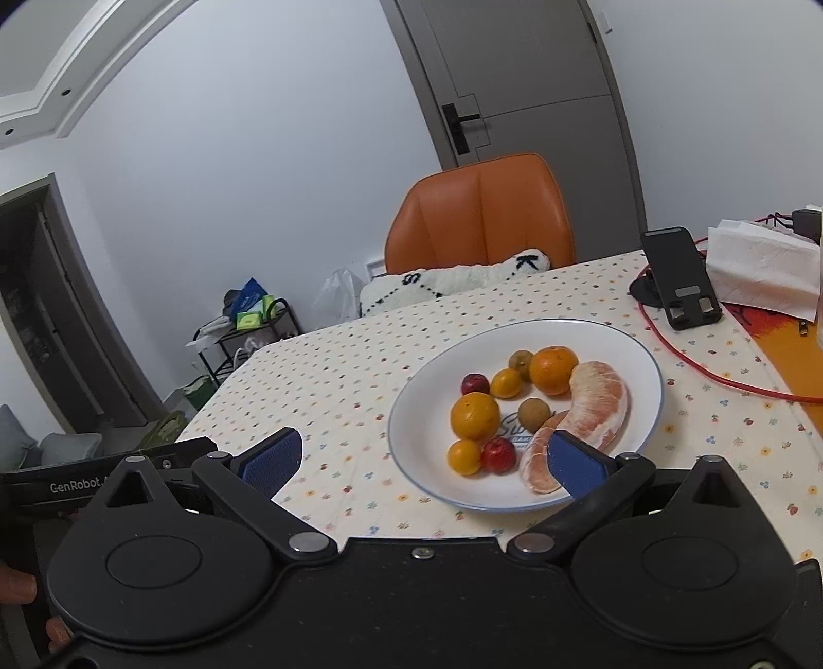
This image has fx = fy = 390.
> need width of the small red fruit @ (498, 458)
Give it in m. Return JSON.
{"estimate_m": 0.024}
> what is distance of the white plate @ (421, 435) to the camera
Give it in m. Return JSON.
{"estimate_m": 0.296}
